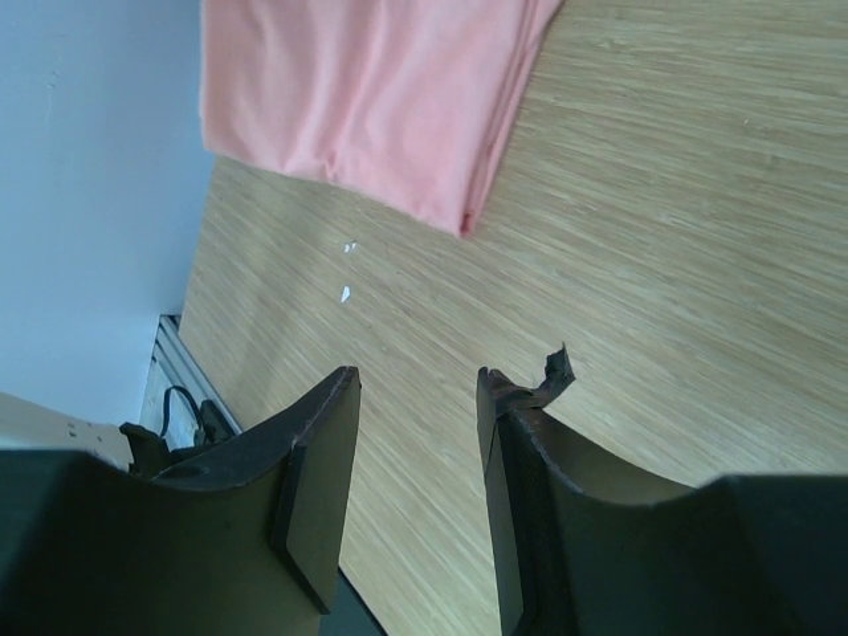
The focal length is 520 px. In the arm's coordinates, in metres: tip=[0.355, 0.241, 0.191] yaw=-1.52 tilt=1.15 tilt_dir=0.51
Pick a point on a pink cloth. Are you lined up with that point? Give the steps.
Pink cloth: at (378, 98)
Where the gripper would land, going straight down: (653, 373)
Error right in the picture: about -0.197 m
Error up in the picture: about 0.213 m
Picture right, in the arm's axes = (cos(yaw), sin(yaw)) = (cos(-1.52), sin(-1.52)) = (0.051, -0.999)
Picture up, in the arm's axes = (-sin(yaw), cos(yaw)) = (0.999, 0.051)
Move = error right * picture right + error up * picture up = -0.197 * (0.051, -0.999) + 0.213 * (0.999, 0.051) = (0.203, 0.208) m
Goal = tip + move = (0.355, 0.241) + (0.203, 0.208) = (0.558, 0.449) m
Distance to move = sqrt(0.203^2 + 0.208^2) = 0.291 m
Lined up (within 0.02 m)? 0.291 >= 0.02, so no
